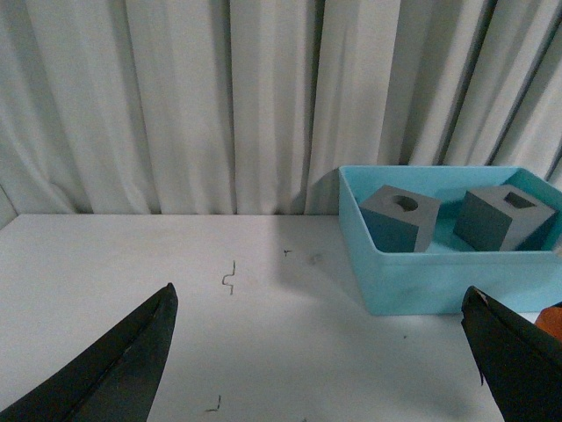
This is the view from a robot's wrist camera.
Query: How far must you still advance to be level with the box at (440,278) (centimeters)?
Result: 22.9 centimeters
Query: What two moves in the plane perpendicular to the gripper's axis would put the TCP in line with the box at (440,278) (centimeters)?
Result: 17.2 centimeters right, 18.9 centimeters down
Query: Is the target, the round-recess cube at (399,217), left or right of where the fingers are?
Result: right
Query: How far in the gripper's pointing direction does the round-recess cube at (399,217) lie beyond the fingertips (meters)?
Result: 0.328 meters
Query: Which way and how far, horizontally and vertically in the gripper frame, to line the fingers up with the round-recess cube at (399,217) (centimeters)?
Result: 15.2 centimeters right, 16.7 centimeters down
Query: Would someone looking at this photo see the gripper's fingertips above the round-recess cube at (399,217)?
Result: no
